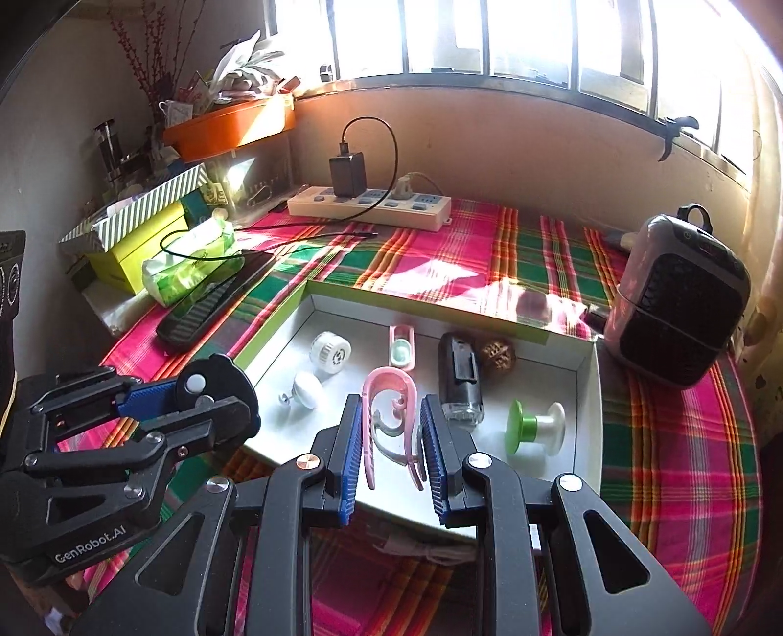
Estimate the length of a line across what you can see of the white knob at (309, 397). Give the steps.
True span ≈ 2.2 cm
Opposite edges: (292, 384), (319, 405)
Span in the image = √((319 − 292)² + (405 − 384)²) = 34 px
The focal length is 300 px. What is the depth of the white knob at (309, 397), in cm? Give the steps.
Distance from the camera = focal length × true span ÷ span in the image = 300 × 2.2 ÷ 34 = 19.4 cm
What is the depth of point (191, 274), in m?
0.312
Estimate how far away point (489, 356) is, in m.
0.196
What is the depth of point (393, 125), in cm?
44.2
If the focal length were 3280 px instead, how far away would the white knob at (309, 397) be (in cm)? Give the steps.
Distance from the camera = focal length × true span ÷ span in the image = 3280 × 2.2 ÷ 34 = 212.2 cm
